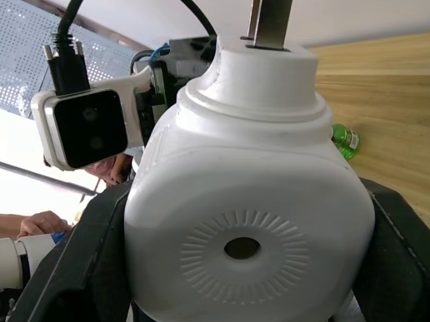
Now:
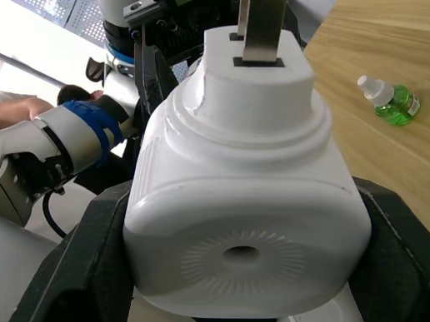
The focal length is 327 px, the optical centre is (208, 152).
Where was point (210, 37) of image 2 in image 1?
moved
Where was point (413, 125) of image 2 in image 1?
[357, 157]
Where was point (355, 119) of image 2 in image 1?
hidden
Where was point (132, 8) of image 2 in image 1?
moved
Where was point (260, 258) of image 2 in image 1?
on the gripper
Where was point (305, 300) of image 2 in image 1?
on the gripper
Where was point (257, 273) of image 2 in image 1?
on the gripper
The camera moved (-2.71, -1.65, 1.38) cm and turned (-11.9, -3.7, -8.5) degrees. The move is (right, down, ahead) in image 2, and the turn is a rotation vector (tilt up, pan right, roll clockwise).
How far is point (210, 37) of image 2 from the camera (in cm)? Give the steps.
Same point in image 1: it moved, so can't triangulate
Estimated depth ≈ 7.8 cm
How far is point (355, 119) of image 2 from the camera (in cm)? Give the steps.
Same point in image 1: hidden, so can't triangulate
Estimated depth ≈ 51.6 cm
